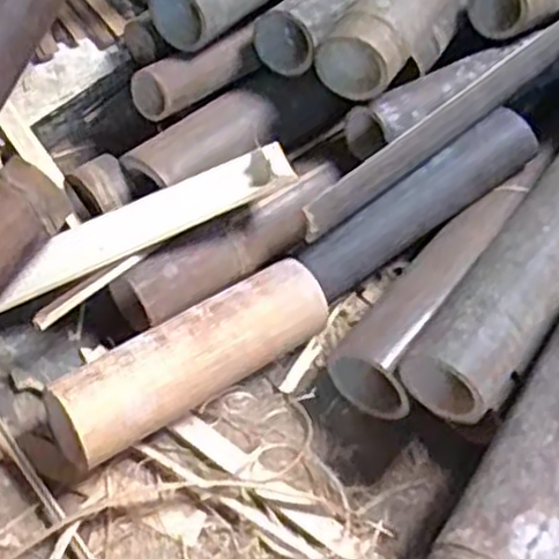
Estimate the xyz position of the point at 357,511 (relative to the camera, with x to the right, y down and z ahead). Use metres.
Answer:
(0.058, 0.181, 0.669)

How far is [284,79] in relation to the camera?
29.72 inches

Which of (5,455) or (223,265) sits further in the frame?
(223,265)

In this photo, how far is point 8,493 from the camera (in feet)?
2.045

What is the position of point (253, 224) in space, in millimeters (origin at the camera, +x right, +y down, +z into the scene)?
(-24, -49, 717)

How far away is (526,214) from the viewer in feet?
2.334

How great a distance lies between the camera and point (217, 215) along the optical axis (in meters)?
0.666

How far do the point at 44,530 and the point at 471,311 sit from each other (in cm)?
36.3

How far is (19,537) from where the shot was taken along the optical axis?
606 mm

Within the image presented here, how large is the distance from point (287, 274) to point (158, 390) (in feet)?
0.510

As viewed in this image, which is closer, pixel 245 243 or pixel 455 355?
pixel 455 355

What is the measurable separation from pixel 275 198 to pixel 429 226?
14.3cm

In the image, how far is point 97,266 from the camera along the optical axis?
65.6cm

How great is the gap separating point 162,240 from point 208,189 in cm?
5.9

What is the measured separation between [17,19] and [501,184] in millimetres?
460

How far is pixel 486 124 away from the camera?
770 mm

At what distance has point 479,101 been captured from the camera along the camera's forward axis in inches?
29.95

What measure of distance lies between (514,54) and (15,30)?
1.470 ft

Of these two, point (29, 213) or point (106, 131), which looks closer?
point (29, 213)

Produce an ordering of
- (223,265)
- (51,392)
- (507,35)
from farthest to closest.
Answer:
(507,35)
(223,265)
(51,392)

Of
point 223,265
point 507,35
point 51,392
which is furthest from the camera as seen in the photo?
point 507,35

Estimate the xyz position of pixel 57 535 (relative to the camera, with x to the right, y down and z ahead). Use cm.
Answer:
(-16.8, 19.3, 60.4)

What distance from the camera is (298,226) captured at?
72.5 centimetres
